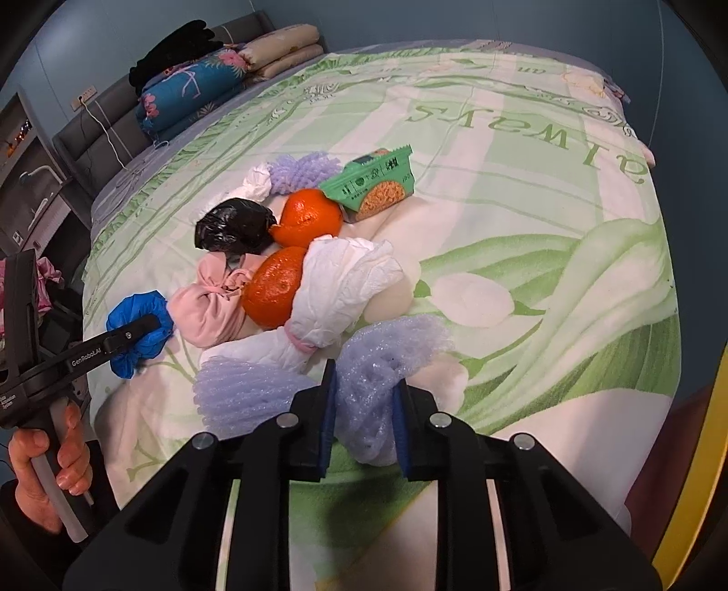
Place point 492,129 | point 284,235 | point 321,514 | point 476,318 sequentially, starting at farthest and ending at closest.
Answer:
point 492,129
point 284,235
point 476,318
point 321,514

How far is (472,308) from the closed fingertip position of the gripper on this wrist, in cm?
7.6

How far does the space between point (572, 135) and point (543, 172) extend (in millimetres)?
123

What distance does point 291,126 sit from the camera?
0.442 m

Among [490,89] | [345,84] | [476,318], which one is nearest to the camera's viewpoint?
[476,318]

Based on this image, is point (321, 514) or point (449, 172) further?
point (449, 172)

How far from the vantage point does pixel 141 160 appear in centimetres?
102.7

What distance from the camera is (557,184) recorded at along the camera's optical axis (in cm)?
19.6

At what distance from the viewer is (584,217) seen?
0.559 ft

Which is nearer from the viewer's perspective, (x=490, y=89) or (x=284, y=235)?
(x=284, y=235)

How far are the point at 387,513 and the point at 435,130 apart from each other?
0.368 metres

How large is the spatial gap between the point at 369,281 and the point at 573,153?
0.279 metres

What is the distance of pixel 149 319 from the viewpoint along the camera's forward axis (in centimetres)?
19.0

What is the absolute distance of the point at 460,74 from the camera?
410mm

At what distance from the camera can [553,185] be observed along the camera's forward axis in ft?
0.645

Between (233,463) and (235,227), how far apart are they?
16.7 centimetres

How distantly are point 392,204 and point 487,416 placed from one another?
0.181 meters

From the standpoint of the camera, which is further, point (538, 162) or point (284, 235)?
point (538, 162)

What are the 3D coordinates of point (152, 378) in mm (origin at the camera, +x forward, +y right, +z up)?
(184, -183, -72)

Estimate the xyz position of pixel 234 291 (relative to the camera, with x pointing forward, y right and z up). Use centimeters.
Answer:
(18.5, -9.3, 0.3)

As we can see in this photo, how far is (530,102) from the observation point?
29.1 cm

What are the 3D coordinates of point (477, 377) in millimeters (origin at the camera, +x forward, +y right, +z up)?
(135, 60, -43)

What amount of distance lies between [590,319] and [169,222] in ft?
1.729

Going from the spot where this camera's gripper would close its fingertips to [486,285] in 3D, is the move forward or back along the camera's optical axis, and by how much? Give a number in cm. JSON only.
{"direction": "forward", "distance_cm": 3.6}

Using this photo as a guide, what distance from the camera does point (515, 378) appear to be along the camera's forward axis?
0.128 meters

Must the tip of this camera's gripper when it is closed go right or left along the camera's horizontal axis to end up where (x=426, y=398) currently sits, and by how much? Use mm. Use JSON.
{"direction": "right", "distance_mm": 20}

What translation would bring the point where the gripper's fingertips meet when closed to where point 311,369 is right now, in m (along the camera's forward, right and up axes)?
(0.031, -0.032, -0.007)
